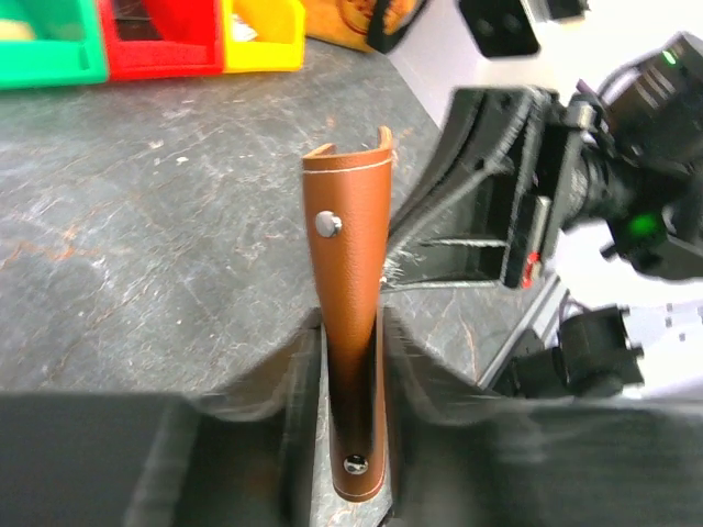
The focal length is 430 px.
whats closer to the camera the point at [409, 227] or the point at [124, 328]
The point at [409, 227].

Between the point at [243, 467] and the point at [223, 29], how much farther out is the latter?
35.9 centimeters.

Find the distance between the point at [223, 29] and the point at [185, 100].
7.8 centimeters.

